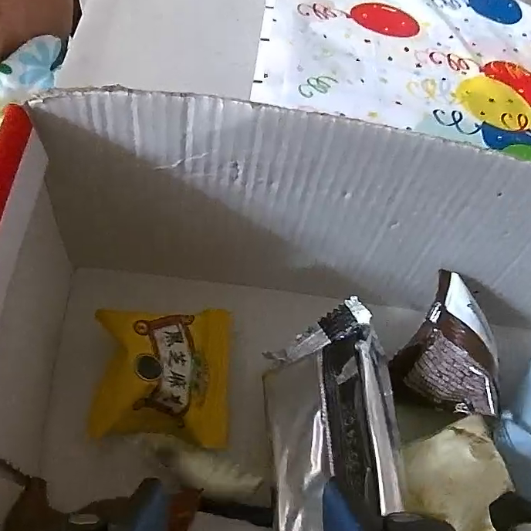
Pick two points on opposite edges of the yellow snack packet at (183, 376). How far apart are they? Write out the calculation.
Physical size ≈ 4.7 cm
Endpoints: (105, 371), (227, 379)
Size in pixels = √((227 - 105)² + (379 - 371)²) = 122 px
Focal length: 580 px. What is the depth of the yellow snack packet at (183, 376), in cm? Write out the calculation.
Distance = focal length · physical size / size in pixels = 580 · 4.7 / 122 = 22.3 cm
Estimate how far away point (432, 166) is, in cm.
17.2
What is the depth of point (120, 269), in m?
0.246
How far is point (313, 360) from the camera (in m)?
0.219
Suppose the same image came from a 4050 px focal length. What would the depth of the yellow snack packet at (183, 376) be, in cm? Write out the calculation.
Distance = focal length · physical size / size in pixels = 4050 · 4.7 / 122 = 156.0 cm
